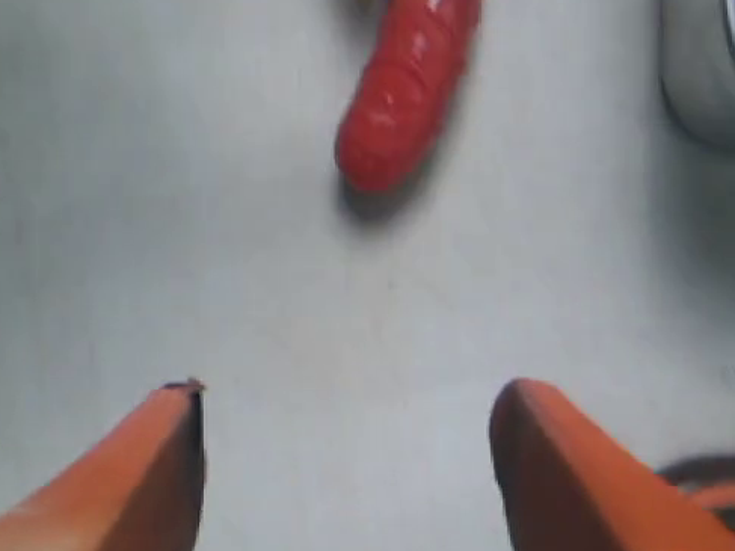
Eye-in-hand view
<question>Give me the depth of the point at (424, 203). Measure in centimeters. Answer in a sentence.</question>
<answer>Relative to the camera, the point at (424, 203) sits at a depth of 23.2 cm.</answer>
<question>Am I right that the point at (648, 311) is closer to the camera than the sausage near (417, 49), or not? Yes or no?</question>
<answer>no</answer>
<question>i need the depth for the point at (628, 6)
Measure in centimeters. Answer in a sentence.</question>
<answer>Relative to the camera, the point at (628, 6) sits at a depth of 23.3 cm.</answer>
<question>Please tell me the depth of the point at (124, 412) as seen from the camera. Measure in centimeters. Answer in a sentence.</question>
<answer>The camera is separated from the point at (124, 412) by 23.0 cm.</answer>
